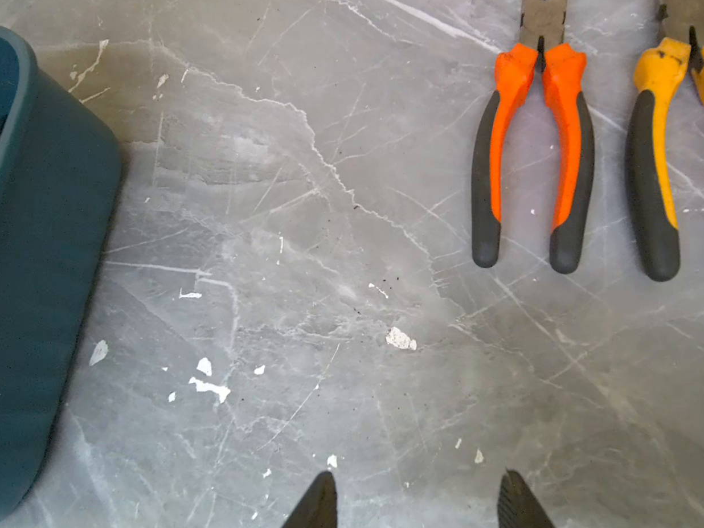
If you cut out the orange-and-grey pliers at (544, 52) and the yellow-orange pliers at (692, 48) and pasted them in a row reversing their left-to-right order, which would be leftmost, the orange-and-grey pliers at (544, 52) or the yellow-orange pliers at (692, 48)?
the yellow-orange pliers
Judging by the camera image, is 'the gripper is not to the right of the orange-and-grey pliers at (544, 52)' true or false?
true
